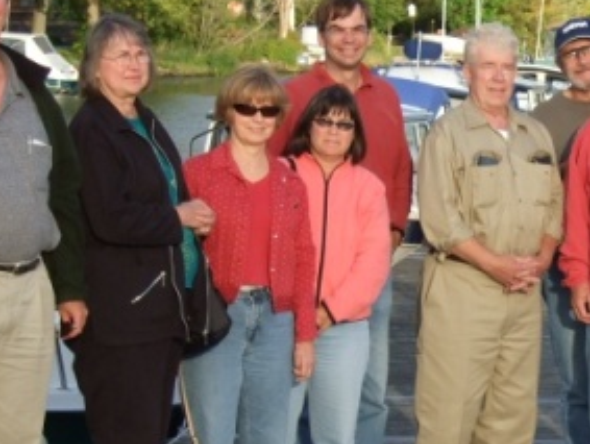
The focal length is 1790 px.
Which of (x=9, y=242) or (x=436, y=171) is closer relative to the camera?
(x=9, y=242)

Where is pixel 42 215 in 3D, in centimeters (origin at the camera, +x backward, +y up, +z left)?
(-571, 2, 79)

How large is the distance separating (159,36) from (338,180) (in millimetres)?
59031

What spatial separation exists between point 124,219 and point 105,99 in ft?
1.38

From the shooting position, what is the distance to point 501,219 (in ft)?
22.0

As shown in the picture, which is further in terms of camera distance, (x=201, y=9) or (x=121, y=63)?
(x=201, y=9)

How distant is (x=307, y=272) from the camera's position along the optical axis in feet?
20.7

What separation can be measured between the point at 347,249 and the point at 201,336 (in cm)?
84

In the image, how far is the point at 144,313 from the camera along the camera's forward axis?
587 cm

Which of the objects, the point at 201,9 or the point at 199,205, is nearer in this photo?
the point at 199,205

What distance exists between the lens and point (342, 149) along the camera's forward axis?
257 inches

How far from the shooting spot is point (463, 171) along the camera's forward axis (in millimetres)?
6685

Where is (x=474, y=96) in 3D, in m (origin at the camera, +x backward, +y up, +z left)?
(-6.74, 0.47, -0.68)

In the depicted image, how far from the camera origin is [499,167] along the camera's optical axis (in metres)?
6.70

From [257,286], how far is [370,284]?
0.52 meters

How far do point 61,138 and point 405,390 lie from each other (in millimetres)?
5390

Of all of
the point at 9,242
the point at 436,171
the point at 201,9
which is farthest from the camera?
the point at 201,9

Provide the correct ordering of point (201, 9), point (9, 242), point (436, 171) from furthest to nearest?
point (201, 9) → point (436, 171) → point (9, 242)

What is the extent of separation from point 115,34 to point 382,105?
154 cm

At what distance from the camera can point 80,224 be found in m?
5.86

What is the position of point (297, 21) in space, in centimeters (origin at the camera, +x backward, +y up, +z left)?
(-7156, 797, -8)

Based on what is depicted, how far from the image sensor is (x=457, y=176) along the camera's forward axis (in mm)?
6703

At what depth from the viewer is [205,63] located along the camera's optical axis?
6179 centimetres
